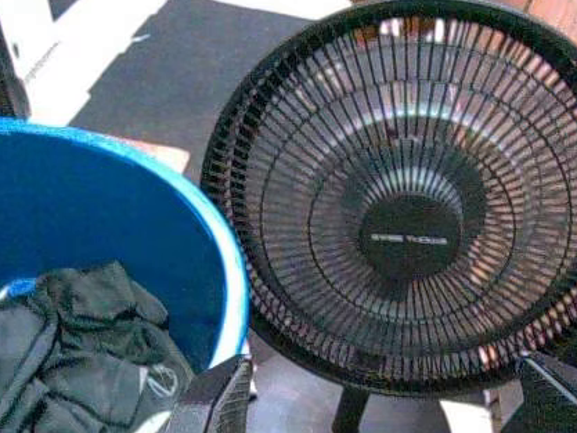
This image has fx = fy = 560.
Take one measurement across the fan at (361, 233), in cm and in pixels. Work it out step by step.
True size ≈ 33.0 cm
Opposite edges: (221, 116), (513, 361)
Size in the image = √((513 - 221)² + (361 - 116)²) = 381 px
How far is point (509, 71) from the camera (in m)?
0.380
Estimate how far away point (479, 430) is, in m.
0.909
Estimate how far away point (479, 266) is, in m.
0.465
